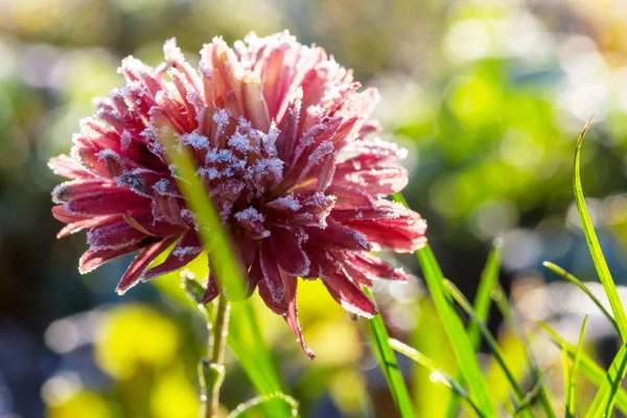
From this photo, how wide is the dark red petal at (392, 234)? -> 0.5 cm
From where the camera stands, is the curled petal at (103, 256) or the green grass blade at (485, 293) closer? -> the curled petal
